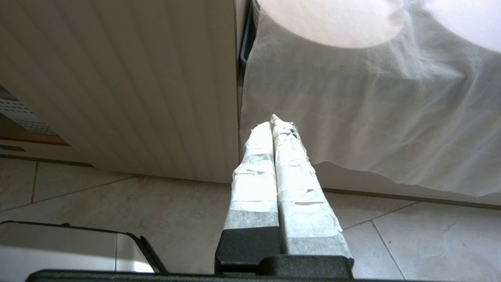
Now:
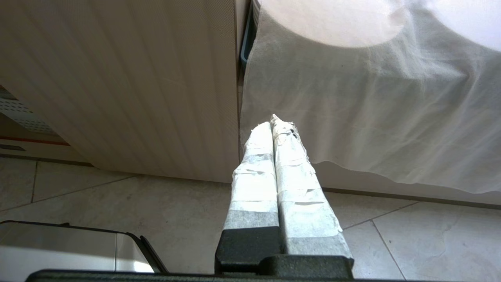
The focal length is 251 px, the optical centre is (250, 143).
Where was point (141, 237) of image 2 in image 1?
[141, 237]
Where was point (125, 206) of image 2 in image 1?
[125, 206]
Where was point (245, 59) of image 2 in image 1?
[245, 60]
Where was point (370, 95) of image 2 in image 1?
[369, 96]
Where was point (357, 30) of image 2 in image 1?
[356, 31]
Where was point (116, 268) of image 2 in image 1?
[116, 268]
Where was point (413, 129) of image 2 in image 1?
[412, 129]
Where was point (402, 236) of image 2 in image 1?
[402, 236]
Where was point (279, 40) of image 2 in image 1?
[278, 40]
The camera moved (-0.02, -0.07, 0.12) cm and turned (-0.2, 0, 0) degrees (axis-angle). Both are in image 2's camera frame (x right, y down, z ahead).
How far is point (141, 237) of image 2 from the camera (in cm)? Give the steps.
Same point in image 1: (141, 237)
Lens distortion: small
Corrected for the turn = (141, 237) rotated by (0.2, 0, 0) degrees = (141, 236)
Shift in y = 236 - 237 = -1 px, too small to triangulate
Depth by eye ≈ 45.1 cm
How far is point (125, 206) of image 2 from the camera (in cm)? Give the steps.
Same point in image 1: (125, 206)
Lens distortion: small
Corrected for the turn = (125, 206) rotated by (0.2, 0, 0) degrees = (125, 205)
Shift in y = 205 - 206 = -1 px, too small to triangulate
Depth by eye ≈ 69.3 cm
